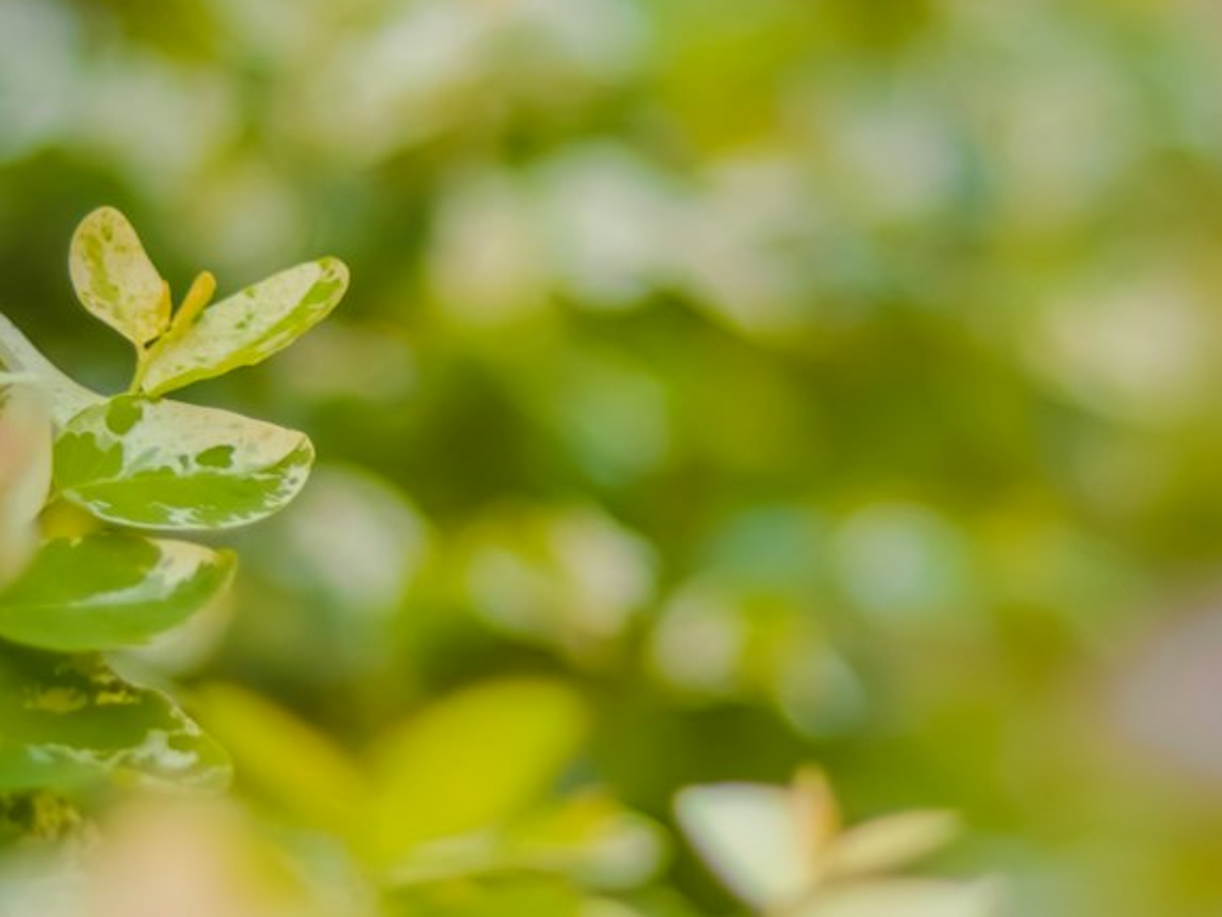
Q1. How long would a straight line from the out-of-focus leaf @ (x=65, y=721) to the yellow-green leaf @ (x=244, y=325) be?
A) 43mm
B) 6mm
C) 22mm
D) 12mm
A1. A

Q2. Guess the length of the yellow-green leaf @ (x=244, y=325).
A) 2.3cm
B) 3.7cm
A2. A

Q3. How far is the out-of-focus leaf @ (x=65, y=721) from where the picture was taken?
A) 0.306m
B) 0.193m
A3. A

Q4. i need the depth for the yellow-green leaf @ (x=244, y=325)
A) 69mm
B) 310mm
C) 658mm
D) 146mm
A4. B

